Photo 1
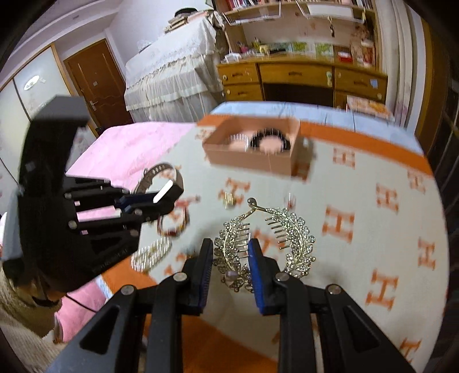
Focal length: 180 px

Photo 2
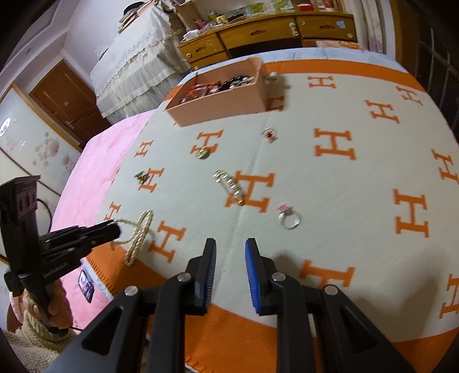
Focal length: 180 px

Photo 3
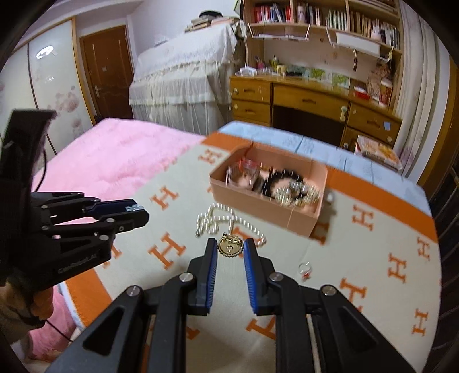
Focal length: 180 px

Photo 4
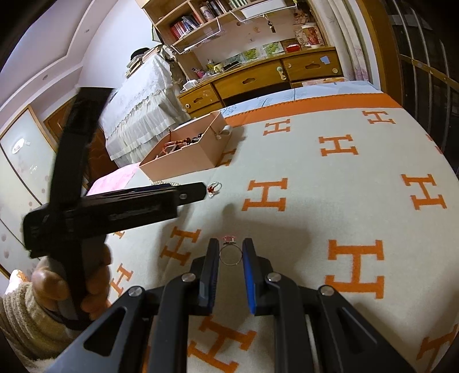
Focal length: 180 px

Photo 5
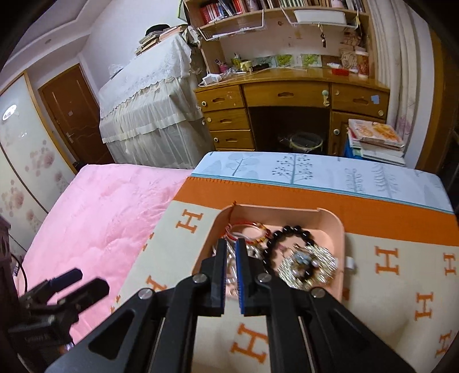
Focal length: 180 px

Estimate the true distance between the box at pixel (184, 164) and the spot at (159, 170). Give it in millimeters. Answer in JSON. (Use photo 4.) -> {"value_mm": 63}
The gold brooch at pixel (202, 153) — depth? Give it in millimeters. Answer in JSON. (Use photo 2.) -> {"value_mm": 233}
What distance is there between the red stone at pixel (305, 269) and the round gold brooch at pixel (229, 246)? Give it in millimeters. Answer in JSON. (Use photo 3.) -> {"value_mm": 136}
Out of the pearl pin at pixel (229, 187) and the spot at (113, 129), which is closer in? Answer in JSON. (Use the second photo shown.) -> {"value": "pearl pin at pixel (229, 187)"}
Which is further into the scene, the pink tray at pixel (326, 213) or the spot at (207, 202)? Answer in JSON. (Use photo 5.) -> {"value": "spot at (207, 202)"}
